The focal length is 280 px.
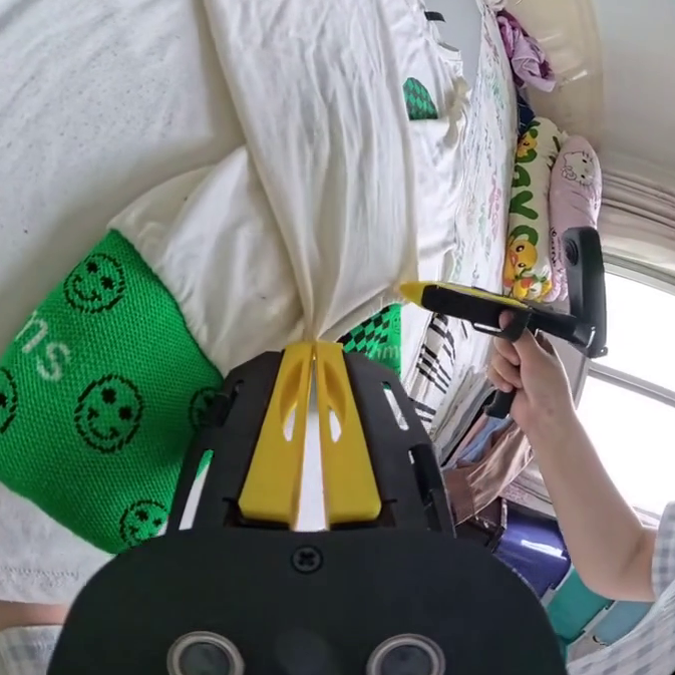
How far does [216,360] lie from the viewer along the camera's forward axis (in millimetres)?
110

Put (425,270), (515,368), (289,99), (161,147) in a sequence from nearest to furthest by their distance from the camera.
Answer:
(161,147) < (289,99) < (515,368) < (425,270)

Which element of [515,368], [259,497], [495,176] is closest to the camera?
[259,497]

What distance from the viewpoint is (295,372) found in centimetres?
10.8

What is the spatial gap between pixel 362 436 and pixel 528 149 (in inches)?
55.29

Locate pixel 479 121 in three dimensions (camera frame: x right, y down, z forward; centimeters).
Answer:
(30.1, -43.7, 43.7)

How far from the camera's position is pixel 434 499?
0.211 feet

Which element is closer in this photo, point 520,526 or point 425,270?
point 425,270

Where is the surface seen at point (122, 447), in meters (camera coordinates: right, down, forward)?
(-0.070, 0.037, 0.072)

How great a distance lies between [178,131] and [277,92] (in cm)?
5.9

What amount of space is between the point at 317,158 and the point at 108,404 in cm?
16.1

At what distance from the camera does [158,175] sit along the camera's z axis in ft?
0.29

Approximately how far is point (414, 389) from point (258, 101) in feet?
1.29

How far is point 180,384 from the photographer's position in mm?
93

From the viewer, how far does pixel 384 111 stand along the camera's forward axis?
18.2 cm

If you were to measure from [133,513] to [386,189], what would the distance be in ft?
0.81

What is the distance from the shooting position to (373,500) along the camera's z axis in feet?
0.21

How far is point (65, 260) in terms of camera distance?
0.224 feet

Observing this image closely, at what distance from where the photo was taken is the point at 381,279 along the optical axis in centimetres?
21.2

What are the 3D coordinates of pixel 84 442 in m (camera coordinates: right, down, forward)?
(-0.077, 0.033, 0.061)

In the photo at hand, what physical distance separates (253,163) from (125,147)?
5.8 cm

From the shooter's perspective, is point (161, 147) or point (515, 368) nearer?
point (161, 147)
